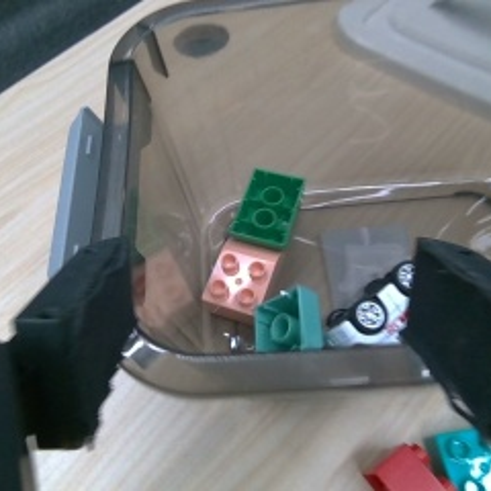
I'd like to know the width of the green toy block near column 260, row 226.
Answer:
About 3.2 cm.
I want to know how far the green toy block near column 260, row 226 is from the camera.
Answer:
About 25.0 cm.
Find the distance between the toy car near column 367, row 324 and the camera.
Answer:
About 20.0 cm.
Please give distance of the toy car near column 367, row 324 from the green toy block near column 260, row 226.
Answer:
About 8.2 cm.
